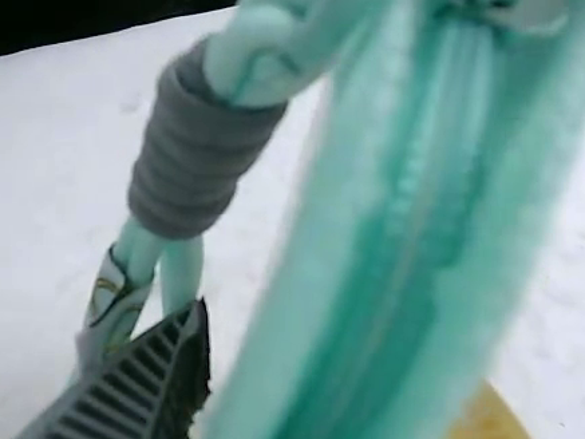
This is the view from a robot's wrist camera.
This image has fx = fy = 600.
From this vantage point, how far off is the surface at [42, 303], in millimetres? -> 296mm.
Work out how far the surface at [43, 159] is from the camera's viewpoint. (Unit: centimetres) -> 37.5cm.
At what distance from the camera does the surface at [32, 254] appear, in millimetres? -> 318mm.
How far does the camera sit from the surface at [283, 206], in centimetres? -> 35.6cm.
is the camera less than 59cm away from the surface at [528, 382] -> Yes.
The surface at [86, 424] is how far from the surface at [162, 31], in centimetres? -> 45.6cm.
